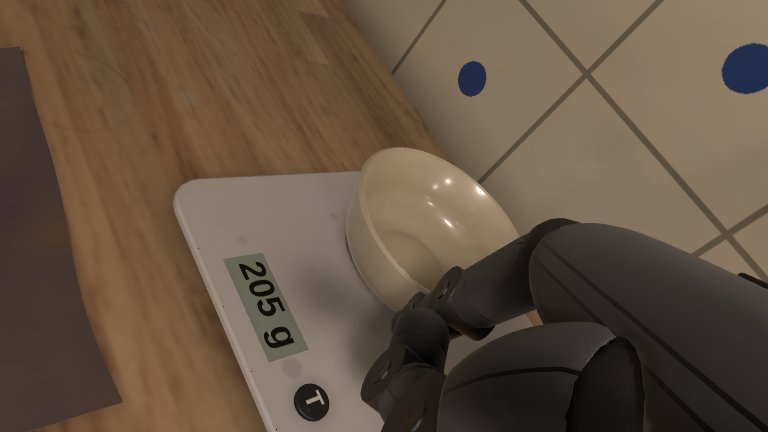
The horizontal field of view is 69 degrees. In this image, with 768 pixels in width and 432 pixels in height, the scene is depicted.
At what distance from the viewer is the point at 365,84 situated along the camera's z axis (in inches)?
20.52

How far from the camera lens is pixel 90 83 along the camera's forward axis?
1.114ft

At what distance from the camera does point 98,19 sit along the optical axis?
379 mm

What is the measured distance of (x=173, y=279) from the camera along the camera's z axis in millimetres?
288

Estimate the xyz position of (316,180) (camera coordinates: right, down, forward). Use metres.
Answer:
(-0.045, -0.023, 0.370)

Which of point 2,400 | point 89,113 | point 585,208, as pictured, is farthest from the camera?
point 585,208

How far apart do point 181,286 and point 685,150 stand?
0.332 m

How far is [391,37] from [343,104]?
0.123 metres

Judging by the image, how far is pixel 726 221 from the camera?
366mm

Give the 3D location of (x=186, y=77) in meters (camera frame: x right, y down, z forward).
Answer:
(-0.138, -0.097, 0.391)

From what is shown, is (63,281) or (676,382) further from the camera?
(63,281)

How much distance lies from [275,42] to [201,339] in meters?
0.294

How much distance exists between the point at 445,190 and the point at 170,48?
0.725 ft

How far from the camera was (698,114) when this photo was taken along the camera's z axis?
0.372m

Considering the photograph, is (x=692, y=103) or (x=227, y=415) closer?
(x=227, y=415)

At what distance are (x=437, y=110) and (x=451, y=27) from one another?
75mm

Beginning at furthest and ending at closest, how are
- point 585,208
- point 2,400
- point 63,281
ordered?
point 585,208 → point 63,281 → point 2,400

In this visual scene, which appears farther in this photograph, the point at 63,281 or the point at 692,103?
the point at 692,103

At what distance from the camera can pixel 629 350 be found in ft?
0.271

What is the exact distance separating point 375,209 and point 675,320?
0.288m

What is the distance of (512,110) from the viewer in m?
0.470

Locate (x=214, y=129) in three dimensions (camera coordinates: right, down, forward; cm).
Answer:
(-11.3, -5.8, 37.4)

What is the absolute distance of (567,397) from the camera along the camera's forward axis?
0.081m
